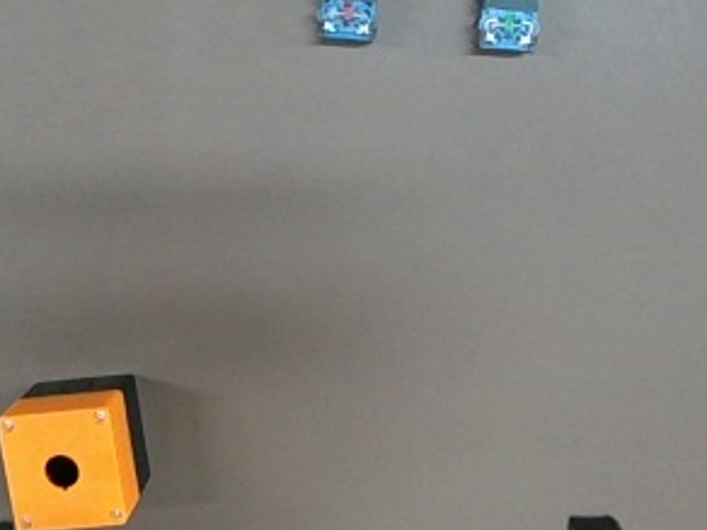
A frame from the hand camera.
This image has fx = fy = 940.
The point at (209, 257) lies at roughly 0.622 metres from the camera.
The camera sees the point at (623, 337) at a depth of 0.626 metres.
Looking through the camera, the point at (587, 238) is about 0.611 metres away.
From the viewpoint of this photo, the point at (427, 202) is 0.608 metres away.
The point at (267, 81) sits 0.593 metres from the camera.
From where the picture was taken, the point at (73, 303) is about 0.631 metres away.
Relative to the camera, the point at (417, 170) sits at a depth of 0.604 metres.
